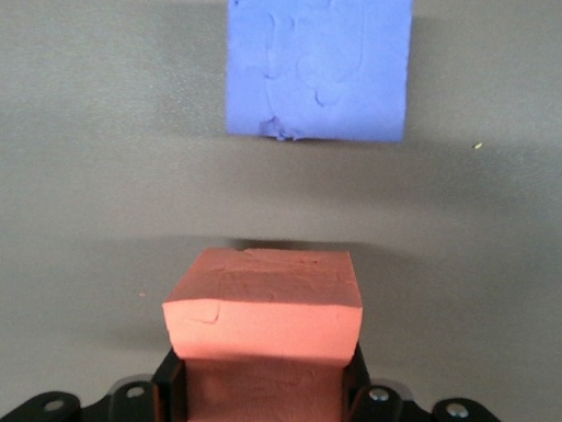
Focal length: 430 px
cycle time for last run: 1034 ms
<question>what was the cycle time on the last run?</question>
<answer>The last run's cycle time was 1034 ms.</answer>
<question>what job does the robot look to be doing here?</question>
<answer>Moving or stacking blocks</answer>
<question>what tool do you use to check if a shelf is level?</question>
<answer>A spirit level</answer>
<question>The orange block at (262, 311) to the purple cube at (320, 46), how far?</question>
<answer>~8.8 cm</answer>
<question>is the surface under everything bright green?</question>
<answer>No, the surface is grey.</answer>
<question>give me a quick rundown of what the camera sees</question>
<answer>A black gripper at the bottom edge has a reddish-orange block between its fingers. A blue block sits ahead of it at the top of the view, partly cut off. The surface is plain grey with a couple of tiny specks on it.</answer>
